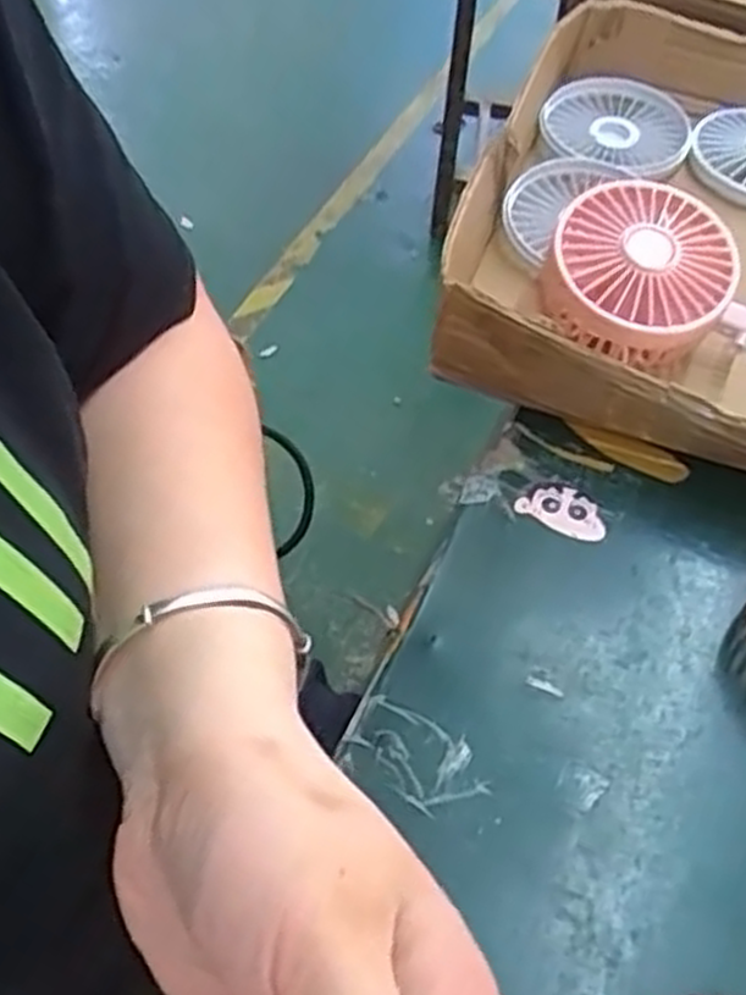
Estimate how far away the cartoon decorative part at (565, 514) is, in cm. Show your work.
Edge pixels: (516, 498), (604, 539)
Physical span ≈ 4.3 cm
Apparent span = √((604 − 516)² + (539 − 498)²) = 97 px
Focal length ≈ 960 px
Depth = focal length × physical span ÷ apparent span = 960 × 4.3 ÷ 97 = 42.6 cm
